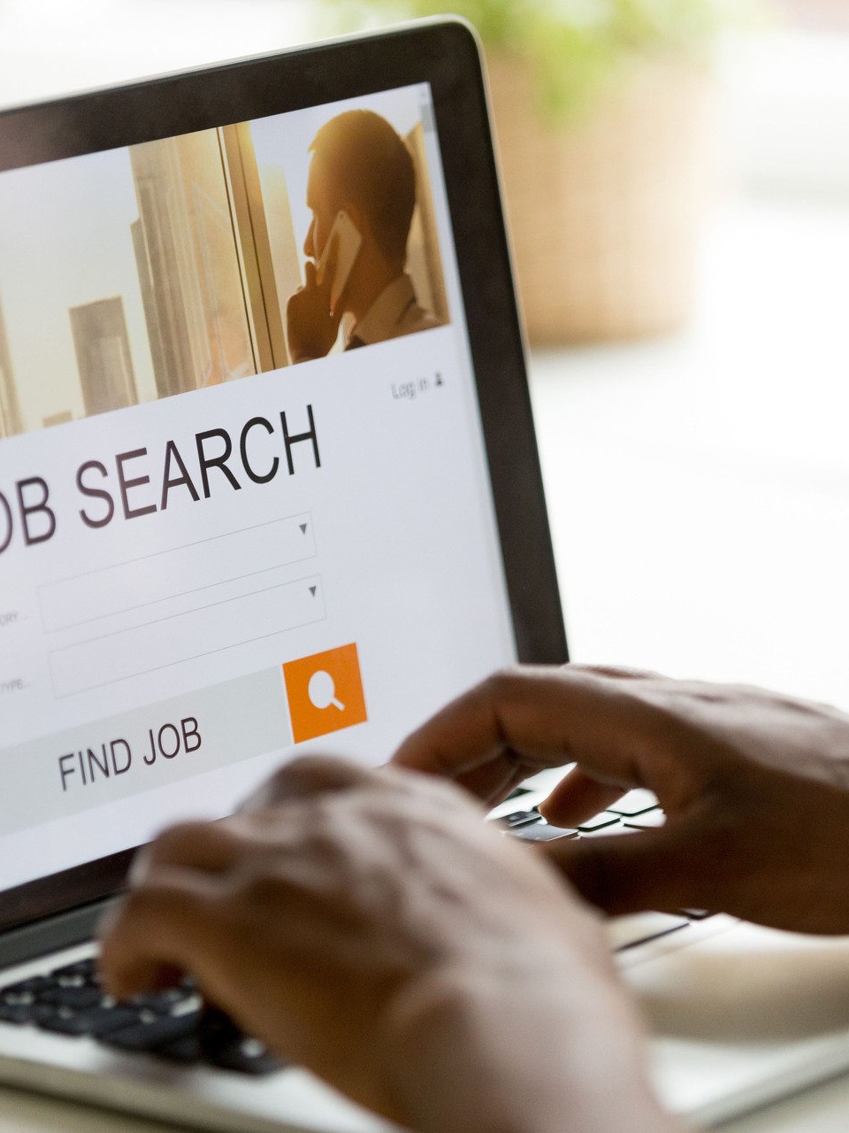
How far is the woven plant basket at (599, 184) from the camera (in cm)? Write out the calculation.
Endpoints: (648, 60), (646, 337)
Real span ≈ 12.0 cm
Span in the image = √((648 − 646)² + (337 − 60)²) = 277 px
Focal length ≈ 4980 px
Distance = focal length × real span / span in the image = 4980 × 12.0 / 277 = 215.7 cm
